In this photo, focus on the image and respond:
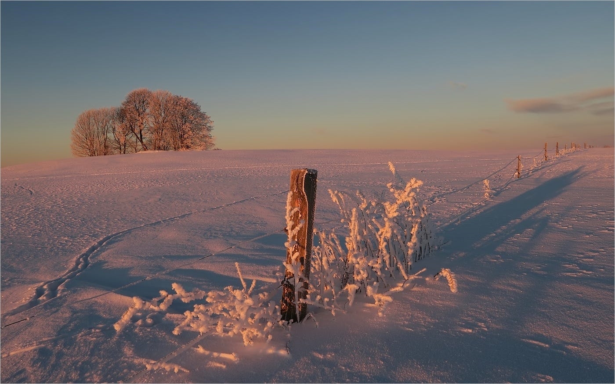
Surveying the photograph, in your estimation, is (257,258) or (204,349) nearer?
(204,349)

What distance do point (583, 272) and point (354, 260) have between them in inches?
93.9

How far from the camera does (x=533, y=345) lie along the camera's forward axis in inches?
101

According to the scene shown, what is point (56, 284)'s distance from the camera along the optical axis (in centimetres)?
428

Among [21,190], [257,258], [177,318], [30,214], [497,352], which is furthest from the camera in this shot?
[21,190]

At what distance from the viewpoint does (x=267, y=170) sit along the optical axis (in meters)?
16.1

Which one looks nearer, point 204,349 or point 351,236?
point 204,349

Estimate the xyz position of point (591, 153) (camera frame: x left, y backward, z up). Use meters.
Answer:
(-16.99, -22.73, 2.28)

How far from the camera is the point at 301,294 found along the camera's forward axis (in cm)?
297

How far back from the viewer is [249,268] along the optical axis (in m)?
4.56

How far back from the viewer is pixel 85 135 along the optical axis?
3712 cm

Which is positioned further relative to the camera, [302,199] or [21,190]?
[21,190]

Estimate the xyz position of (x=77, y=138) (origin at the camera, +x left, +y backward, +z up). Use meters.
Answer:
(22.30, -36.91, 5.24)

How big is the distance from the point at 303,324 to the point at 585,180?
1179cm

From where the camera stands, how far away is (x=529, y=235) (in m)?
5.25

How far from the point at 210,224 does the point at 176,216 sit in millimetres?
1172

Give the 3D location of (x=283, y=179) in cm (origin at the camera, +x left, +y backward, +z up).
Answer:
(86, -1338, 45)

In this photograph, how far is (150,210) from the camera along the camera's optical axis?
27.3 feet

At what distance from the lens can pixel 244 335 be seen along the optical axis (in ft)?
8.65

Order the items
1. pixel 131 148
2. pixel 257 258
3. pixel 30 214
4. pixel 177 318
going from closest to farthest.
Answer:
1. pixel 177 318
2. pixel 257 258
3. pixel 30 214
4. pixel 131 148

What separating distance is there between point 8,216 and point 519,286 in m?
9.21

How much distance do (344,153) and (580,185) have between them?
55.5 feet

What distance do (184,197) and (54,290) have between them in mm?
5825
